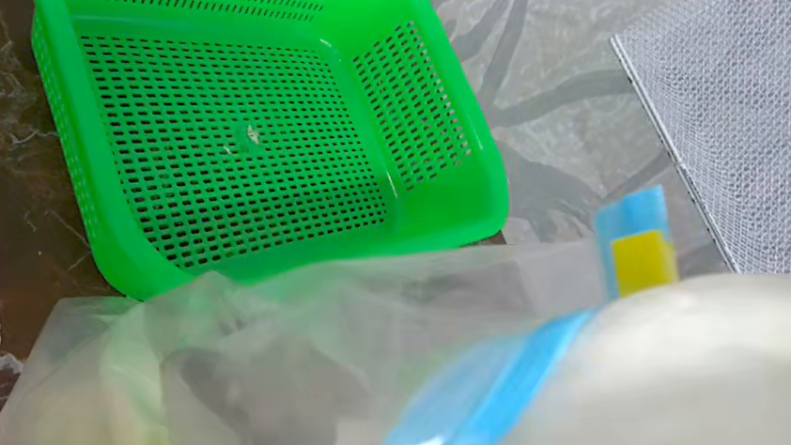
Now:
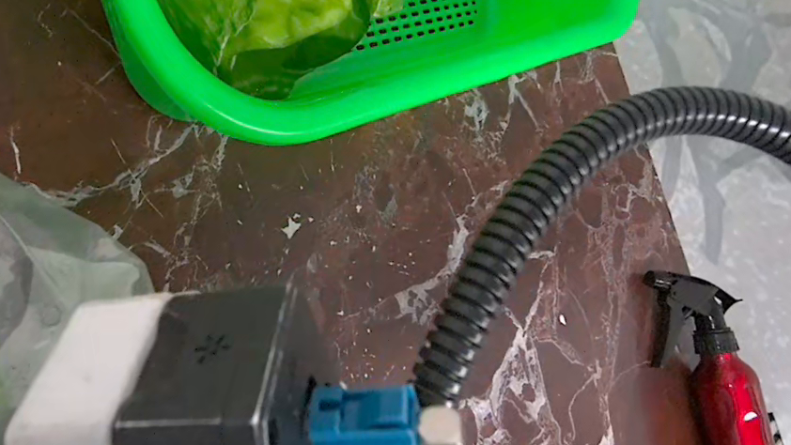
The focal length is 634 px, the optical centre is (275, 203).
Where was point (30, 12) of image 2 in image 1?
[19, 212]
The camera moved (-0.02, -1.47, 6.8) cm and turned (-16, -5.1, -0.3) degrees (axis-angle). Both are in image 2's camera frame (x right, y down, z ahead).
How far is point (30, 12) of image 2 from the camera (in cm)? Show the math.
Same point in image 1: (19, 212)
Lens distortion: small, but non-square pixels can throw off triangulation
Depth by eye ≈ 30.1 cm
